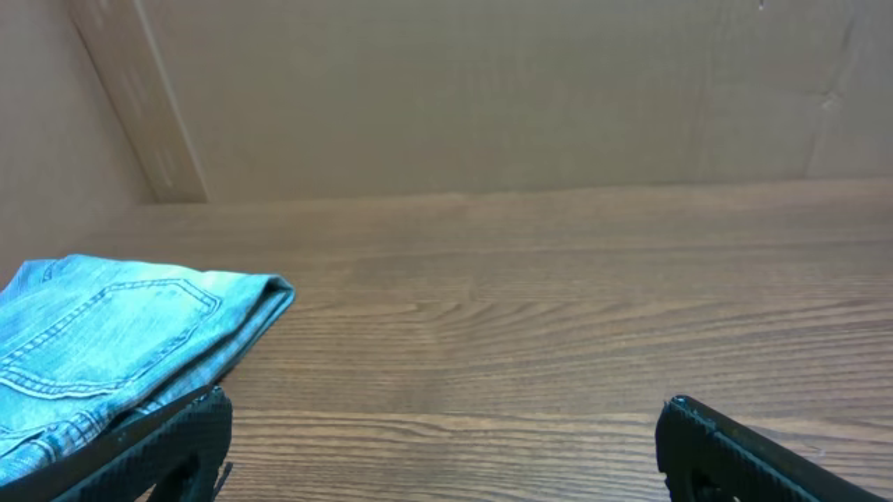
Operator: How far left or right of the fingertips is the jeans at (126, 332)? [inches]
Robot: 10.1 inches left
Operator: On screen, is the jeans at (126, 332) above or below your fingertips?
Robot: above
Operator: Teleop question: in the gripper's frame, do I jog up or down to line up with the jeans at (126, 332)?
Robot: down
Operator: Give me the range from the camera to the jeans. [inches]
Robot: ~14.0 inches
